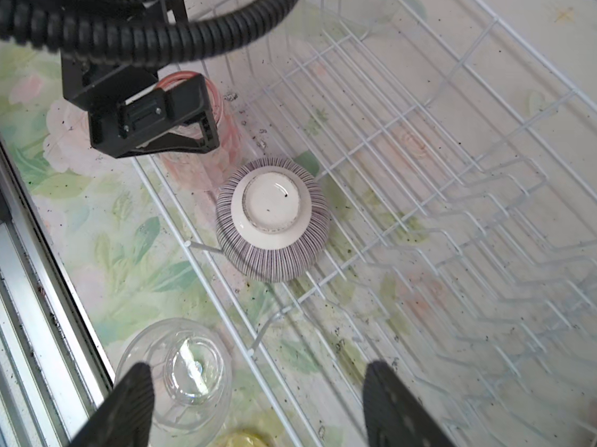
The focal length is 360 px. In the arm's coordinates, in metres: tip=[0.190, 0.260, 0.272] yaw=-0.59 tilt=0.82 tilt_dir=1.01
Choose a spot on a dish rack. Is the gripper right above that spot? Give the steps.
Dish rack: pixel (553, 290)
Going straight down, the gripper lands at: (264, 336)
Gap right in the image ≈ 0.283 m
Gap up in the image ≈ 0.037 m
Image right, in the arm's axes = (cos(yaw), sin(yaw)) = (cos(-0.59), sin(-0.59)) = (0.831, -0.556)
Image up, in the arm's axes = (-sin(yaw), cos(yaw)) = (0.556, 0.831)
Move = gap right × image right + gap up × image up = 0.283 × (0.831, -0.556) + 0.037 × (0.556, 0.831) = (0.256, -0.127) m
Goal = tip + move = (0.190, 0.260) + (0.256, -0.127) = (0.446, 0.133) m
Distance to move = √(0.256² + (-0.127)²) = 0.286 m
Lined up (within 0.02 m)? 0.286 ≥ 0.02, so no
